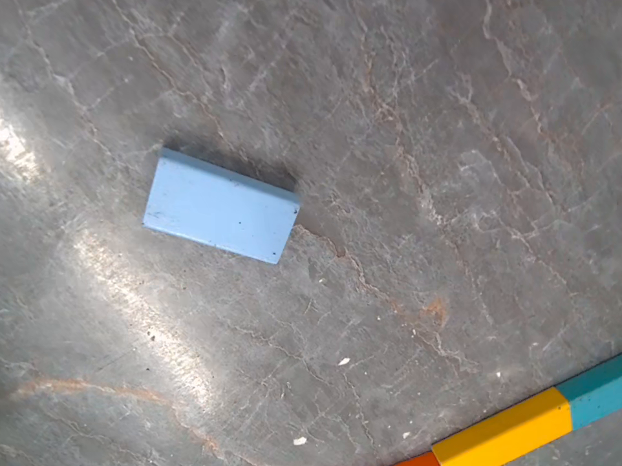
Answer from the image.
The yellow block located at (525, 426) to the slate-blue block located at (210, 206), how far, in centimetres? 24.3 cm
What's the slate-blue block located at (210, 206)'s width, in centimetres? 3.0 cm
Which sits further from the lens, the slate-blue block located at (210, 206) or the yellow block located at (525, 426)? the yellow block
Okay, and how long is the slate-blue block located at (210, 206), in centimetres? 5.9 cm
